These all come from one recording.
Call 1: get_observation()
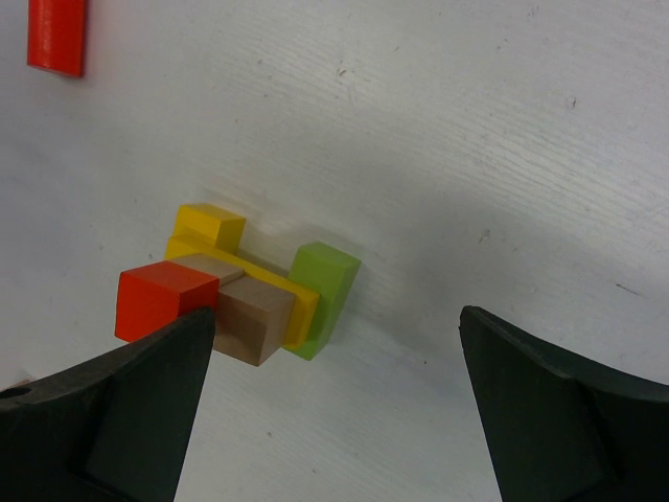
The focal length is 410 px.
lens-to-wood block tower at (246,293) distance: 16.5 cm
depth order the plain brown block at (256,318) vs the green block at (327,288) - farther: The green block
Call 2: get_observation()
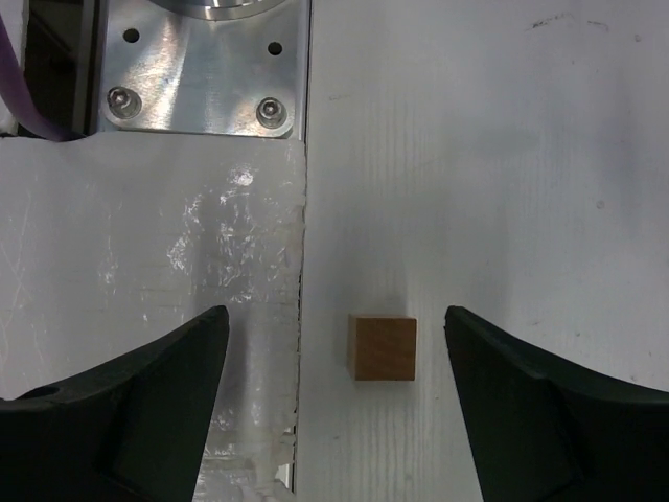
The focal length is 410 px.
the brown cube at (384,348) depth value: 16.1 cm
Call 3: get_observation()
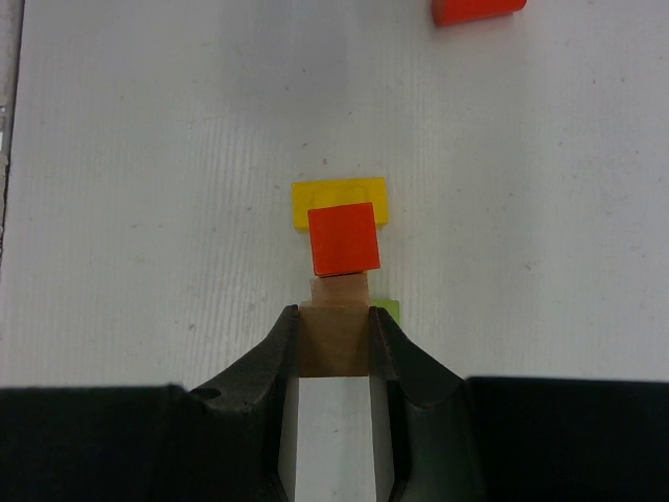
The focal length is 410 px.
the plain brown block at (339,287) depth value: 15.1 cm
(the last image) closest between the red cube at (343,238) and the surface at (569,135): The red cube at (343,238)
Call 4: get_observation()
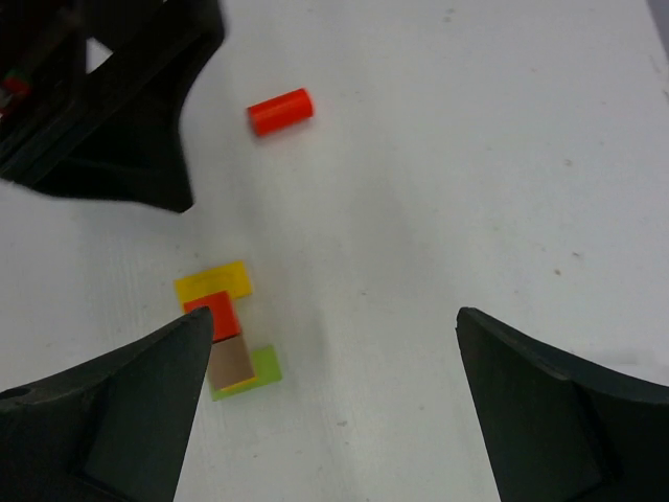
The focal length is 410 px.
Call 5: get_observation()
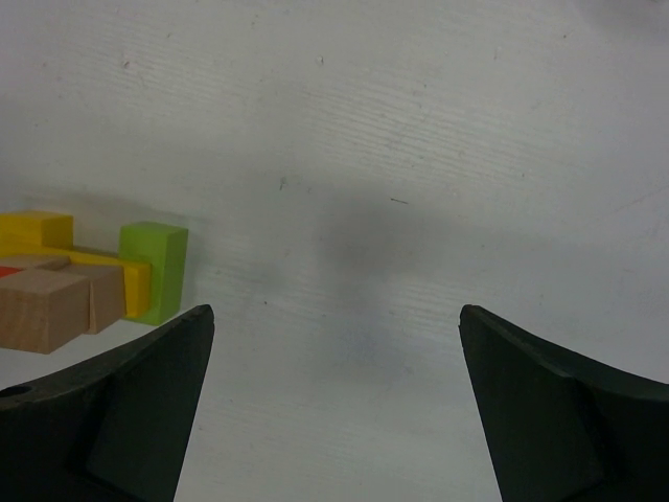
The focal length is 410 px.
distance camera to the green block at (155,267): 20.5 cm
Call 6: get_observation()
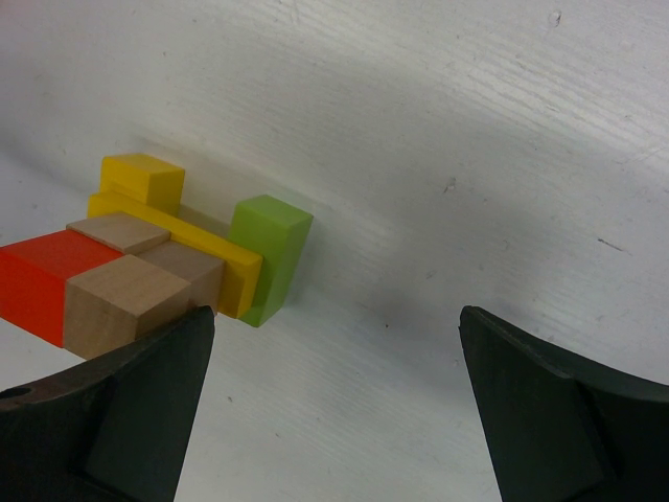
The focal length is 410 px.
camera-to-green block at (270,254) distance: 16.3 cm
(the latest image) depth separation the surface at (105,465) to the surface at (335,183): 9.2 cm
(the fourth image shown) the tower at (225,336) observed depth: 22.4 cm
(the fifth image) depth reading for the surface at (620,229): 21.6 cm
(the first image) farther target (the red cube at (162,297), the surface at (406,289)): The surface at (406,289)
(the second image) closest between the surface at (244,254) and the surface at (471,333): The surface at (471,333)
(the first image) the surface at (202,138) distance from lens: 21.4 cm
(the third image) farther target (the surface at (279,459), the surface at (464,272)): The surface at (464,272)
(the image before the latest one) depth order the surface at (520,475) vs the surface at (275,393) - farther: The surface at (275,393)
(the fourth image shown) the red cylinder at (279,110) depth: 32.5 cm
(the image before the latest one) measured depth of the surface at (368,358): 23.5 cm
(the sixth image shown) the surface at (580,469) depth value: 7.5 cm
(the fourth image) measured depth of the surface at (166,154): 18.6 cm
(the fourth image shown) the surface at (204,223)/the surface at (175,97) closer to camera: The surface at (175,97)
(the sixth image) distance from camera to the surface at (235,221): 16.3 cm
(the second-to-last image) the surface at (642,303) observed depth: 22.3 cm
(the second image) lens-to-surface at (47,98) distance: 15.6 cm
